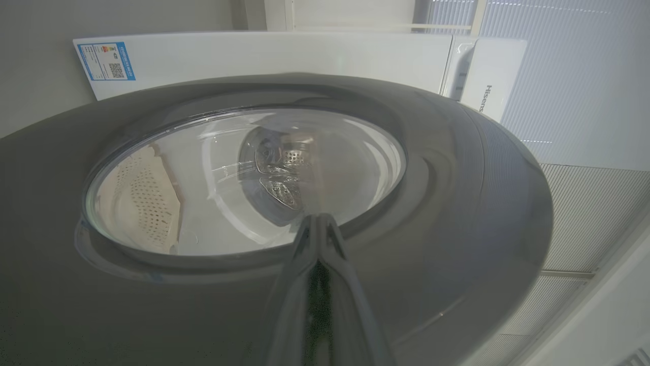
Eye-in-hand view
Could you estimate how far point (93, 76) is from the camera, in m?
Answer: 0.443m
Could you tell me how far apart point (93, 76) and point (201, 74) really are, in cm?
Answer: 22.8cm
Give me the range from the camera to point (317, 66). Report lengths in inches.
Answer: 15.6in
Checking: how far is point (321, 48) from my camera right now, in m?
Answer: 0.384m
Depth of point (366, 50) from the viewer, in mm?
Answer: 378mm
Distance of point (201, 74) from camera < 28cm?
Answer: No
